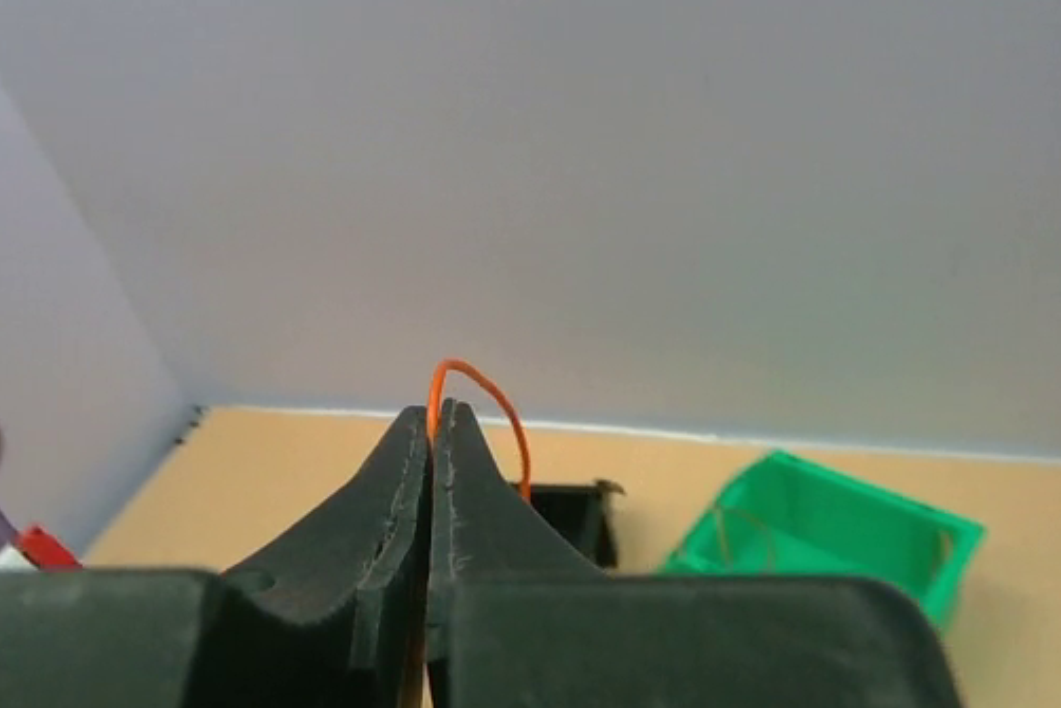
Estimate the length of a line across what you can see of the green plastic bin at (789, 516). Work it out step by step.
Physical span ≈ 16.9 cm
Edges: (708, 509), (967, 562)
Span in the image = √((967 − 708)² + (562 − 509)²) = 264 px
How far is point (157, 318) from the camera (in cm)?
94.3
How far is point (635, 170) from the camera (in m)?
0.615
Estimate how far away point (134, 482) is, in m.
0.936
